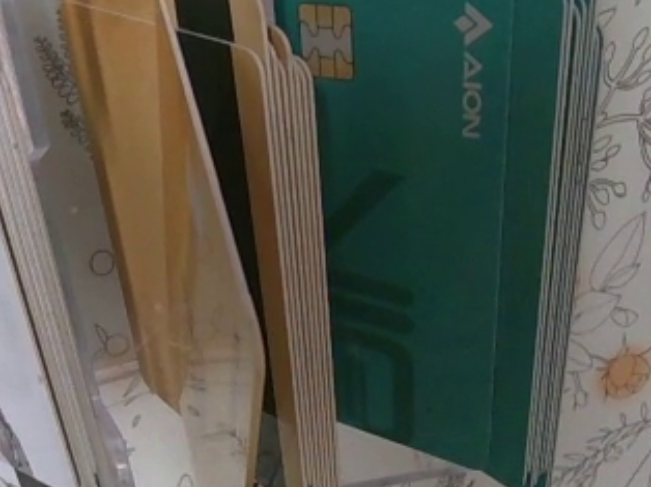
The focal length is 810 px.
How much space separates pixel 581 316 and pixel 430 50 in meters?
0.16

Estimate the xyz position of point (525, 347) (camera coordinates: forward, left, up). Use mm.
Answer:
(125, -30, -15)

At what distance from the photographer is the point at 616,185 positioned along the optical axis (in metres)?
0.23

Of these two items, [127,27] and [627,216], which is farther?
[627,216]

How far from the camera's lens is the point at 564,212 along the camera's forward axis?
0.372 feet

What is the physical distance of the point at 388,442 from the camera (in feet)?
0.51

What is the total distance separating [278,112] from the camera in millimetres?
105

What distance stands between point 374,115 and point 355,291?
0.108 feet

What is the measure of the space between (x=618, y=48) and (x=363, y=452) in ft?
0.39

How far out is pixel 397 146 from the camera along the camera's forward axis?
12.0 cm

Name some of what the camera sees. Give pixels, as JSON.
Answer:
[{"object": "tilted tan card", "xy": [185, 249]}]

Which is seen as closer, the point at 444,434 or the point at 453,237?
the point at 453,237

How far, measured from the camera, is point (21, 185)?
112 mm

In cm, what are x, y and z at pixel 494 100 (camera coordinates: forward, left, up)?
(10.9, -2.2, 1.9)

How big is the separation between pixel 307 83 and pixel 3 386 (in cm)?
7.5

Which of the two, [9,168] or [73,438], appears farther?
[73,438]

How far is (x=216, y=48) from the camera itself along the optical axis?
10.3cm

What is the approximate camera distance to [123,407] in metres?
0.20
